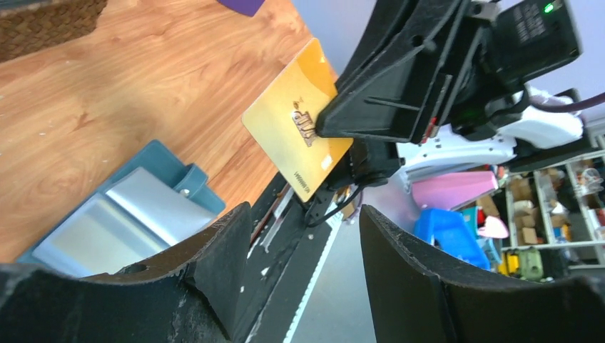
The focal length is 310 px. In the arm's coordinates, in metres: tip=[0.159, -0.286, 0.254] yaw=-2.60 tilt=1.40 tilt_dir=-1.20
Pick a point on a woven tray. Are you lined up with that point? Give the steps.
Woven tray: at (41, 24)
Going straight down, the gripper lands at: (129, 264)
Offset right in the picture ≈ -0.131 m
Offset up in the picture ≈ 0.174 m
Picture right, in the arm's axes = (cos(yaw), sin(yaw)) = (cos(-2.60), sin(-2.60)) = (-0.857, -0.516)
Picture up, in the arm's axes = (-sin(yaw), cos(yaw)) = (0.516, -0.857)
Move = offset right × picture right + offset up × picture up = -0.131 × (-0.857, -0.516) + 0.174 × (0.516, -0.857) = (0.202, -0.082) m
Target = tip + move = (0.159, -0.286) + (0.202, -0.082) = (0.361, -0.368) m
Length of the move = √(0.202² + (-0.082)²) = 0.218 m
Lined up (within 0.02 m)? 0.218 ≥ 0.02, so no
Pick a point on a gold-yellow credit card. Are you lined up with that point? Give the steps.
Gold-yellow credit card: at (280, 117)
Going straight down, the gripper lands at: (129, 264)
Offset right in the picture ≈ -0.023 m (measured parallel to the ground, though from here the point appears right of the landing spot)
Offset up in the picture ≈ 0.039 m
Picture right, in the arm's axes = (cos(yaw), sin(yaw)) = (cos(-2.60), sin(-2.60)) = (-0.857, -0.516)
Picture up, in the arm's axes = (-sin(yaw), cos(yaw)) = (0.516, -0.857)
Move = offset right × picture right + offset up × picture up = -0.023 × (-0.857, -0.516) + 0.039 × (0.516, -0.857) = (0.040, -0.022) m
Target = tip + move = (0.159, -0.286) + (0.040, -0.022) = (0.199, -0.308) m
Length of the move = √(0.040² + (-0.022)²) = 0.046 m
Lined up (within 0.02 m)? 0.046 ≥ 0.02, so no
